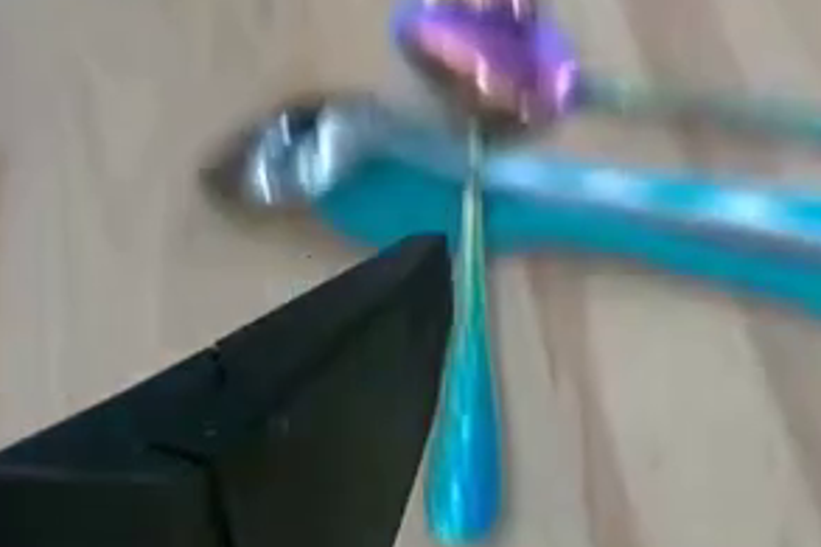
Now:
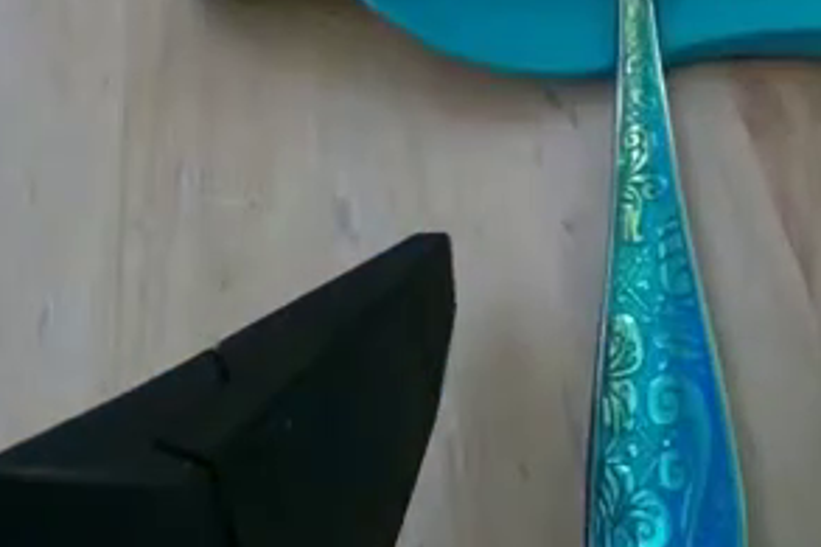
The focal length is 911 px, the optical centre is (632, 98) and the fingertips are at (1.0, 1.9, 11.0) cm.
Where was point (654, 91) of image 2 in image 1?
[477, 271]
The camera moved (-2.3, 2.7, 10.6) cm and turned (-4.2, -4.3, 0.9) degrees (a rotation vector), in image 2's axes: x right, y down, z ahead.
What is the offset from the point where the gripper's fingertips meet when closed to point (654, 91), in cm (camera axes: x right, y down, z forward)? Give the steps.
Match in image 1: (477, 271)
Lens distortion: small
With the camera's turn undone = (477, 271) rotated by (4.2, 4.3, -0.9) degrees = (550, 203)
Disparity in y = 203 − 91 = 112 px
Pixels from centre = 203 − 98 = 105 px
Depth = (focal length × move down − pixels from centre × move ahead) ÷ disparity = (911 × 2.7 − 105 × 10.6) ÷ 112 = (2459.7 − 1113) ÷ 112 = 1346.7 ÷ 112 = 12.0 cm
Right of the camera = (x − centre x) × depth ÷ focal length = (654 − 632) × 12.0 ÷ 911 = 0.3 cm
Down from the camera = (y − centre y) × depth ÷ focal length = (91 − 98) × 12.0 ÷ 911 = -0.1 cm
Offset = (right, down, depth) − fingertips = (0.3, -0.1, 12.0) − (1.0, 1.9, 11.0) = (-0.7, -2.0, 1.0) cm
Would closing now pinch that exact spot? no
